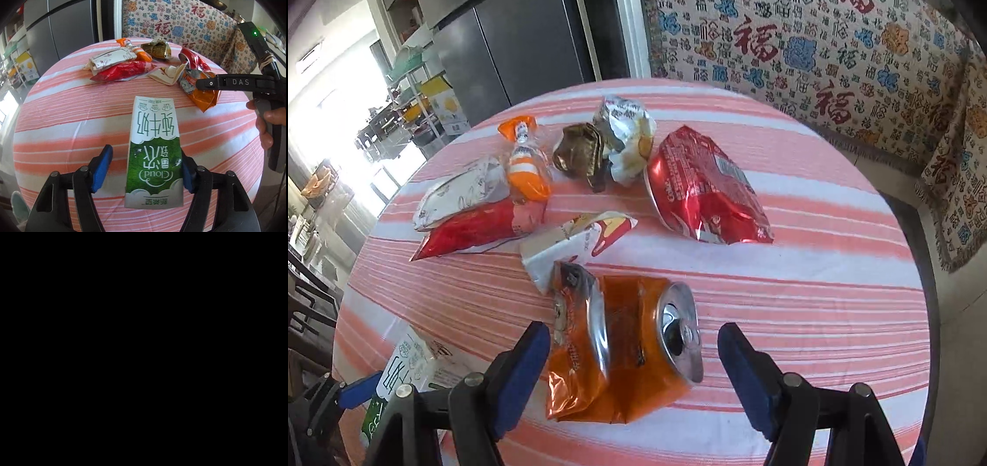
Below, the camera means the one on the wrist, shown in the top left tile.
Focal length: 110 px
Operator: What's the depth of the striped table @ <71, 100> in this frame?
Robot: 6.7 in
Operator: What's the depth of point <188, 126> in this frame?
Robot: 6.2 in
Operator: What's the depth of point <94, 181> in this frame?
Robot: 2.6 in
